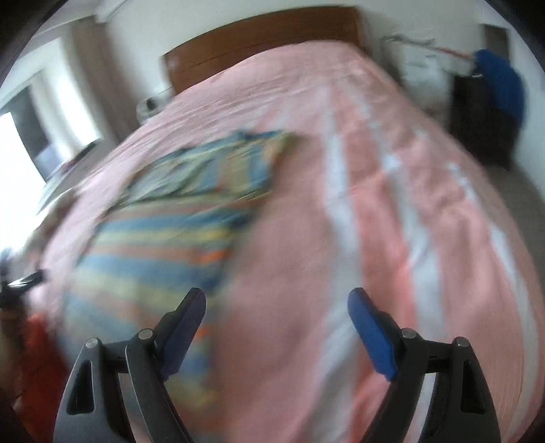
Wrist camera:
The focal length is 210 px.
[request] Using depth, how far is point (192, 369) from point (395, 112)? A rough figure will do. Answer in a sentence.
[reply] The 3D distance between point (192, 369) and point (395, 112) comes to 53cm.
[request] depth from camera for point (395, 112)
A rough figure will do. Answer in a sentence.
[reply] The camera sees point (395, 112) at a depth of 34cm.
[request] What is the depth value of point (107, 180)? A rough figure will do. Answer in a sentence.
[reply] The estimated depth of point (107, 180) from the camera is 53cm.
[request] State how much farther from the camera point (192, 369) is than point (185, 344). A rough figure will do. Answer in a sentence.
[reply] How much farther point (192, 369) is than point (185, 344) from the camera: 6cm.
